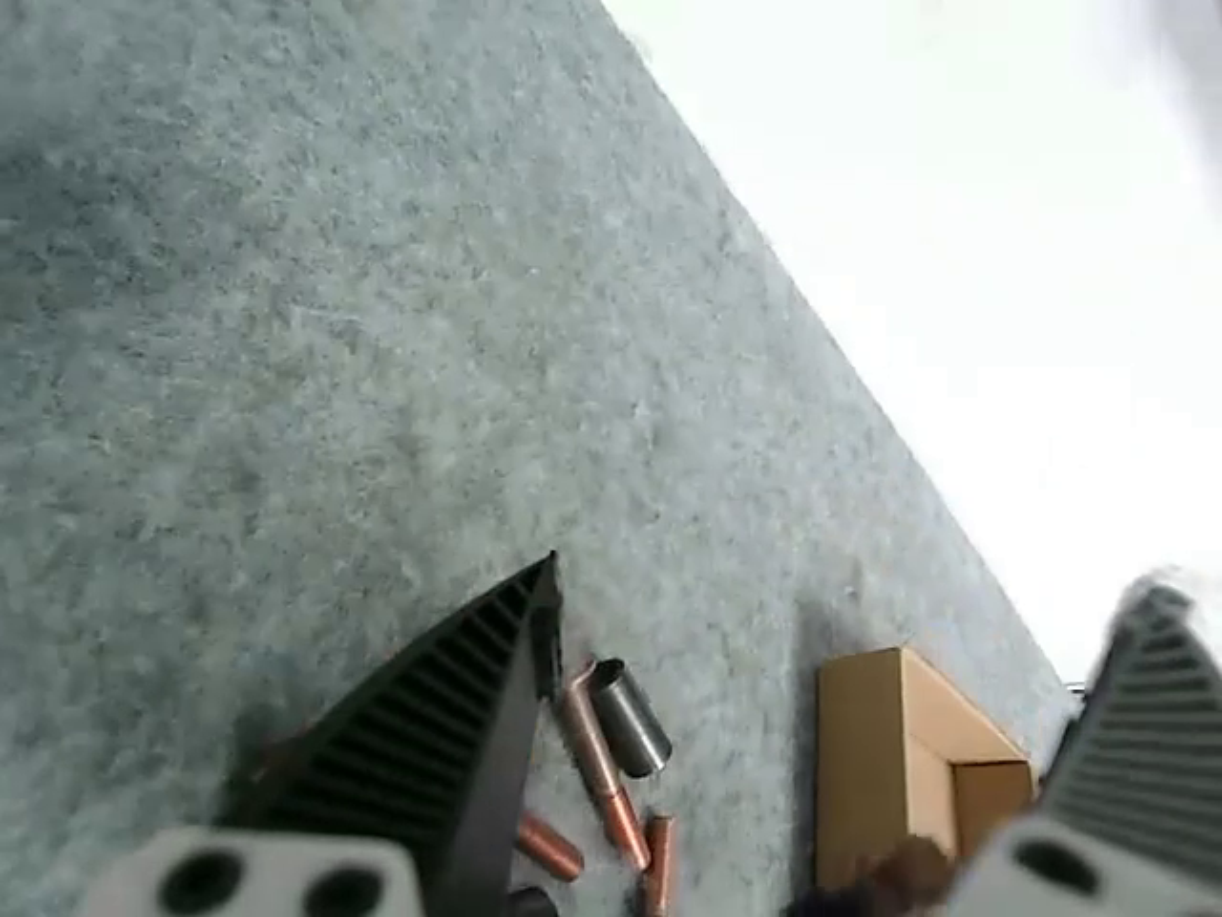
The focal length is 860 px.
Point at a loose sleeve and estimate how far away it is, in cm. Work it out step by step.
Pixel: (629, 717)
Endpoints: (597, 664), (654, 774)
Size in the image = √((654 - 597)² + (774 - 664)²) = 124 px
True size ≈ 3.7 cm
Distance = focal length × true size / size in the image = 860 × 3.7 / 124 = 25.7 cm
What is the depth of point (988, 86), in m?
0.396
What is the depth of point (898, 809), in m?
0.325
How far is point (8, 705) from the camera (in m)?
0.155
